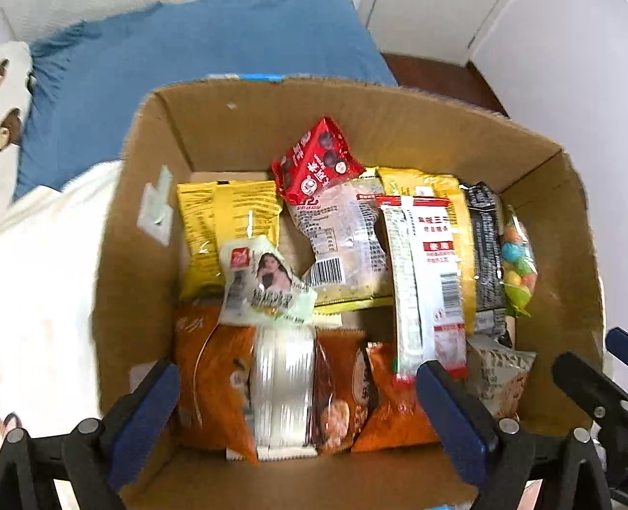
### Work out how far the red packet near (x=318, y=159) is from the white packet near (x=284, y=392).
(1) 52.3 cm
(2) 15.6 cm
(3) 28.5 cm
(2) 15.6 cm

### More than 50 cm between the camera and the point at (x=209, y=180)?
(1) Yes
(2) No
(2) No

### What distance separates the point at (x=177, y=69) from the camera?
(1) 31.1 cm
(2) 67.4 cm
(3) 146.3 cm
(2) 67.4 cm

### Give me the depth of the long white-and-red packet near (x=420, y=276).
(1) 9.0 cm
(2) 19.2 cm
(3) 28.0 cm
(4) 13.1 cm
(2) 19.2 cm

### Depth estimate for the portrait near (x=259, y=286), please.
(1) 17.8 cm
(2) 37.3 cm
(1) 17.8 cm

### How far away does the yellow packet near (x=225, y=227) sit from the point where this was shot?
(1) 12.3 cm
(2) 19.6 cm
(2) 19.6 cm

